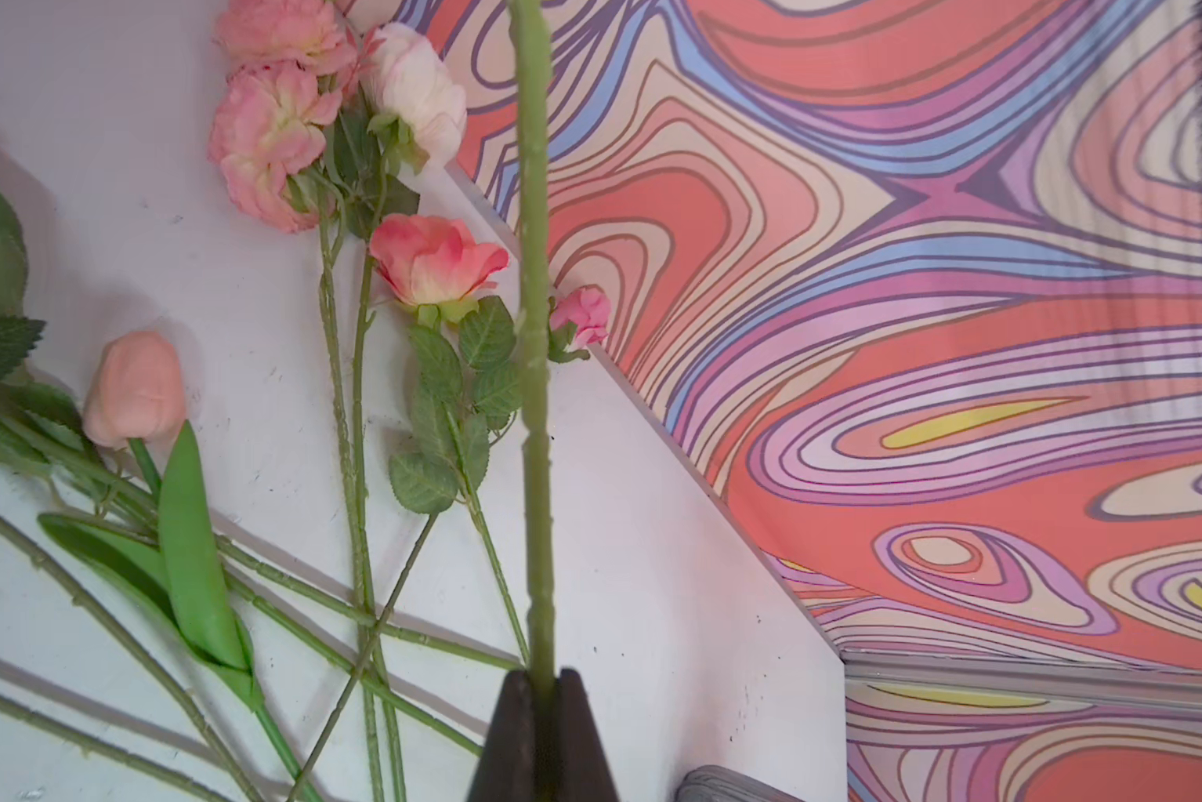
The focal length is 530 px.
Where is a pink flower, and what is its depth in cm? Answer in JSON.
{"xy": [135, 401], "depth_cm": 20.9}
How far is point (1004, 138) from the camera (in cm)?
33.0
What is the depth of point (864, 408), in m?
0.506
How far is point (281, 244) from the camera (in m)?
0.300
